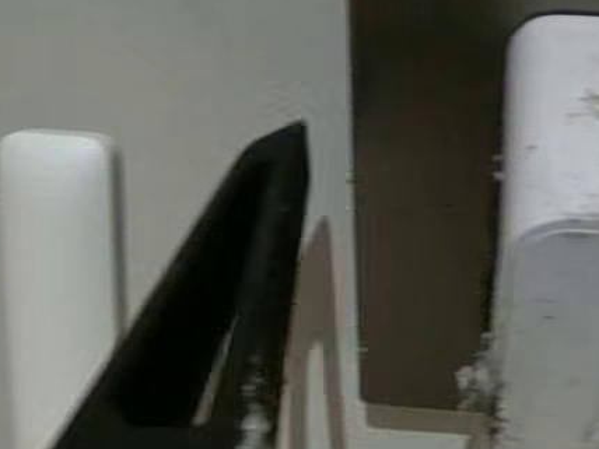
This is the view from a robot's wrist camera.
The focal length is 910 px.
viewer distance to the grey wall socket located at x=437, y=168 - 125 millimeters
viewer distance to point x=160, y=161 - 147 millimeters
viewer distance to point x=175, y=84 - 138 millimeters
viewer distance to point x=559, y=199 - 84 millimeters
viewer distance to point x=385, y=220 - 132 millimeters
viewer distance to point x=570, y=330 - 87 millimeters
